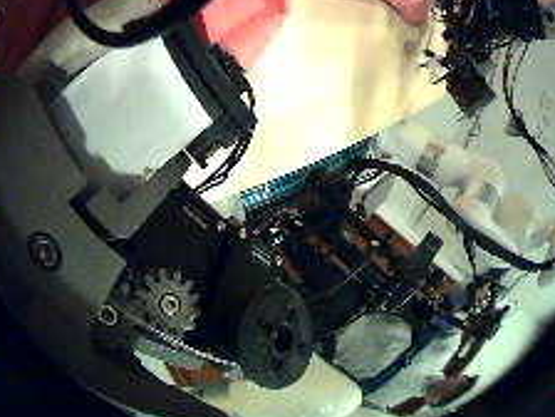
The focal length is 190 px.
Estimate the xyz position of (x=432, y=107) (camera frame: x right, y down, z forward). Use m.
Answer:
(0.940, -0.477, 0.798)

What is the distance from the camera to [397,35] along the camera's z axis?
15.9cm

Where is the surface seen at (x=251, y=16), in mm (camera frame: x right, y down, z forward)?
(-22, -129, 82)

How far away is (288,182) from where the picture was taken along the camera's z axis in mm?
349

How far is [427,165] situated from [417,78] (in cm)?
18.8

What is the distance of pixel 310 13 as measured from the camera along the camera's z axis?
0.099 metres

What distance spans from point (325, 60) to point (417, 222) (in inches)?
65.48

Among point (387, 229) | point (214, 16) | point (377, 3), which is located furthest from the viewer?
point (387, 229)

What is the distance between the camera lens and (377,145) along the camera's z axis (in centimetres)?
40.4

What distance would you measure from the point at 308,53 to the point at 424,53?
229 mm

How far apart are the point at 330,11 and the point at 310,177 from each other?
0.298 m

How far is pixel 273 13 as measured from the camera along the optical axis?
3.23 inches

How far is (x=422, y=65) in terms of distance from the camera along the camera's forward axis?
188mm

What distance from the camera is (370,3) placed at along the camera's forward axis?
4.18 inches

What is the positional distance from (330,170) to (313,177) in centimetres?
4.8

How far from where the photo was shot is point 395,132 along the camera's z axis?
351 mm

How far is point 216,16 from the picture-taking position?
0.073 meters

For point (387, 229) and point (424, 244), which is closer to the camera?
point (424, 244)

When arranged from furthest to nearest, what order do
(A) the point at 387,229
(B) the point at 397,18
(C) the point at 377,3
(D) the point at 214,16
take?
(A) the point at 387,229 > (B) the point at 397,18 > (C) the point at 377,3 > (D) the point at 214,16

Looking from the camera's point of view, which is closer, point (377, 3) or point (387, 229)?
point (377, 3)

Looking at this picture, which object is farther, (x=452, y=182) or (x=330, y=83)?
(x=452, y=182)

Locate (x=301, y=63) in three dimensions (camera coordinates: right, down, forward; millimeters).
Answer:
(22, -131, 137)

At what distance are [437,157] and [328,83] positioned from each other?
0.303 m
